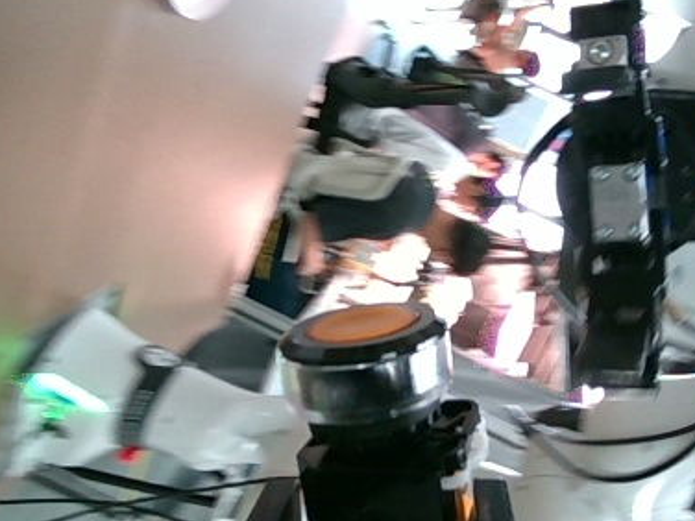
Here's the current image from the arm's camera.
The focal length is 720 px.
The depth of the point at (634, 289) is 23.8 centimeters.
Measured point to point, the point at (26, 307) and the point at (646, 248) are 72.2 centimeters apart.
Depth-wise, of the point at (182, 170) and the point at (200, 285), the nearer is the point at (182, 170).
